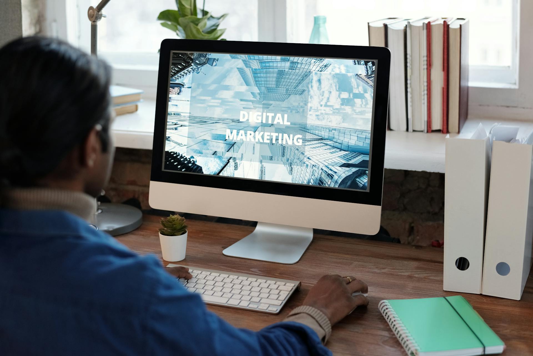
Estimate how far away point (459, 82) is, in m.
1.441
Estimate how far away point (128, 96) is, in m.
1.797
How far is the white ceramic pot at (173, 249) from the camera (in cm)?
121.8
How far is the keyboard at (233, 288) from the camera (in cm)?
106.4
